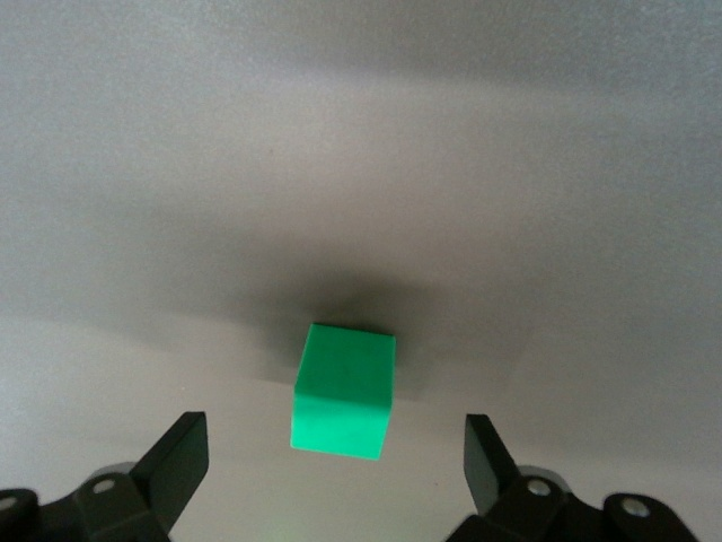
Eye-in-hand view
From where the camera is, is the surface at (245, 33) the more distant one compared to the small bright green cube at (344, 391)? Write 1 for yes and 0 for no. 0
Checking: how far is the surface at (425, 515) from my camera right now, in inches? 10.0 in
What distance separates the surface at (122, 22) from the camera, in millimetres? 117 mm
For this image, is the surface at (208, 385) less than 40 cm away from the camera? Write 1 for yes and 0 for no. 1
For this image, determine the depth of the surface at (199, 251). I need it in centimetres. 16.1 cm
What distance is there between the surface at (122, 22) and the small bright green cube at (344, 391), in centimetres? 12.9 cm
